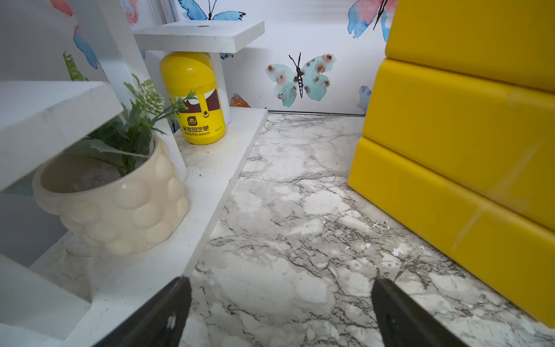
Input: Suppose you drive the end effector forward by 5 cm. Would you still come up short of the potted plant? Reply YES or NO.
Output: YES.
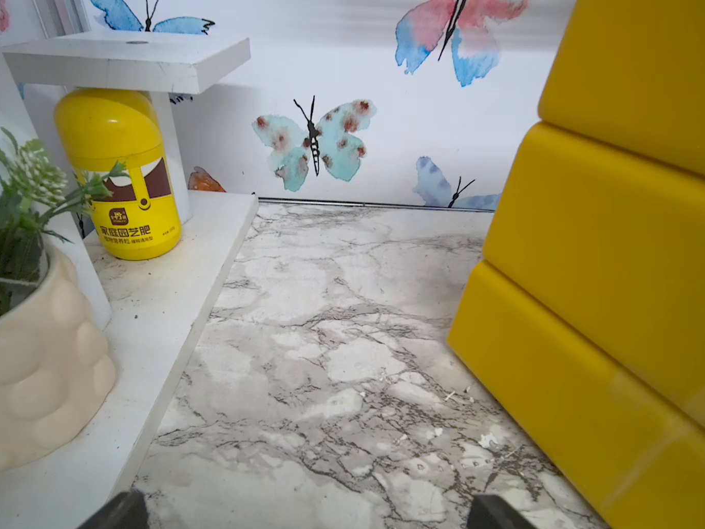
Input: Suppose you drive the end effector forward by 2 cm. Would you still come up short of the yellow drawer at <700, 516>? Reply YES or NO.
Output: YES.
